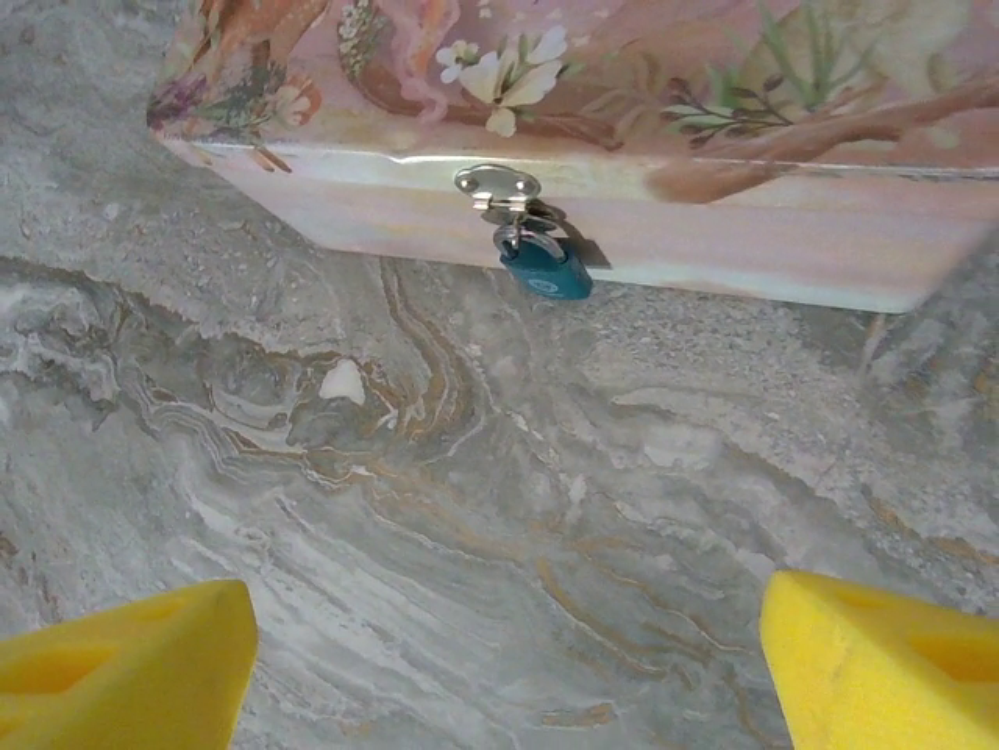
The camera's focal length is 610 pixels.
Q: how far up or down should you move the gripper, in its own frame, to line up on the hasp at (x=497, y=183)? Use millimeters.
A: 48 up
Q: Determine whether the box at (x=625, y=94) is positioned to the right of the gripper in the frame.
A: yes
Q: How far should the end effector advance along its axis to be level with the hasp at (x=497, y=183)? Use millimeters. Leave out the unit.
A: 95
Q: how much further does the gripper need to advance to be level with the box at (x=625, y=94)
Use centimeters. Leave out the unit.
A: 9.0
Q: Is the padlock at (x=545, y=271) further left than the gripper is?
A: no
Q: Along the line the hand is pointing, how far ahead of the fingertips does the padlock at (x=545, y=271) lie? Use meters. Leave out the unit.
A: 0.116
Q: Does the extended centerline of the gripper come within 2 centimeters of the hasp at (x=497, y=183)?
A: no
